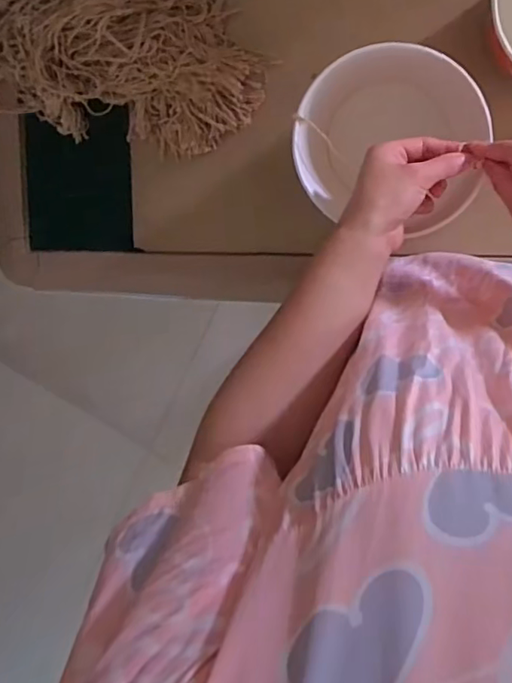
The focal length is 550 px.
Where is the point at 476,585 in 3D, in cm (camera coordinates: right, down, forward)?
(8.8, 8.6, 25.0)

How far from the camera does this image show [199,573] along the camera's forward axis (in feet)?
1.027

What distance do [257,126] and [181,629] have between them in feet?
1.477

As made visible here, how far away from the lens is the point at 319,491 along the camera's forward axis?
1.011 ft

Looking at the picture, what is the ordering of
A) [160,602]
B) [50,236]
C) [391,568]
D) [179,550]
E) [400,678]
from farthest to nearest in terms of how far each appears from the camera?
[50,236] > [179,550] > [160,602] > [391,568] > [400,678]

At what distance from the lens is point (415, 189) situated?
395 mm

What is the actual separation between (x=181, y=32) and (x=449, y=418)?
454mm

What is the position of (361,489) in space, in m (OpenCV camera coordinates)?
(0.052, 0.061, 0.292)

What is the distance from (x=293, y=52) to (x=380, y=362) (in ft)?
1.206

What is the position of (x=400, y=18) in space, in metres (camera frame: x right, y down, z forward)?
(0.159, -0.355, 0.517)

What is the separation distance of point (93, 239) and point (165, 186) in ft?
0.396

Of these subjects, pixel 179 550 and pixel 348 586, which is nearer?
pixel 348 586

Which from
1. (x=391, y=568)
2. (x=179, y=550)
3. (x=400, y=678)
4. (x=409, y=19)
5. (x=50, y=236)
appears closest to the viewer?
(x=400, y=678)

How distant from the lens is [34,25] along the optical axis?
0.511m

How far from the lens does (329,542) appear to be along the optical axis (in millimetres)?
283

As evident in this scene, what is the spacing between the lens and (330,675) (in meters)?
0.243

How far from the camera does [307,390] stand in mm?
427

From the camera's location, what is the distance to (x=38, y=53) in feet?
1.729

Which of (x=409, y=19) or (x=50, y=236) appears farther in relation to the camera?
(x=50, y=236)

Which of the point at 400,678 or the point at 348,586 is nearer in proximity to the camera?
the point at 400,678

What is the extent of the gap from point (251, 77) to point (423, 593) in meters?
0.482

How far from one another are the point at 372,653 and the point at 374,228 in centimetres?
24.6

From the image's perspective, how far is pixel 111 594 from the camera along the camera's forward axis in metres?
0.354
